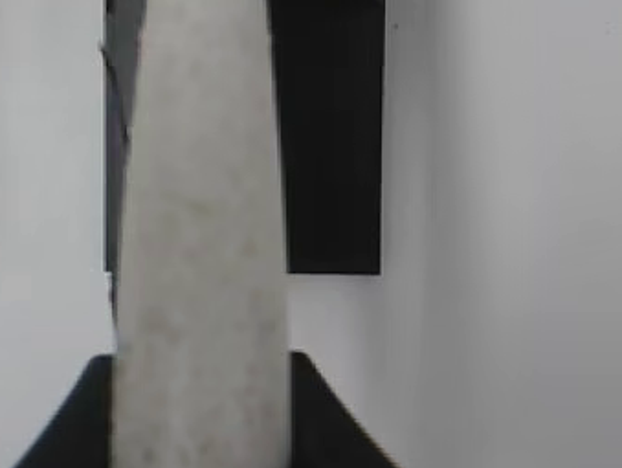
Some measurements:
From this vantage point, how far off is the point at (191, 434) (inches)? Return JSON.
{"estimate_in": 3.3}
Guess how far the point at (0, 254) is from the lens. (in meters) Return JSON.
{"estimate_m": 0.256}
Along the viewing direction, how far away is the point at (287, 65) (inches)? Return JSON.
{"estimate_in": 9.8}
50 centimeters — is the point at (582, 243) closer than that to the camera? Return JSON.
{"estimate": true}
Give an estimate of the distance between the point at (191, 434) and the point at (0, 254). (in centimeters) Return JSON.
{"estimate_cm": 19.0}
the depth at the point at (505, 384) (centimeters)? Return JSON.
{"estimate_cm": 25.9}
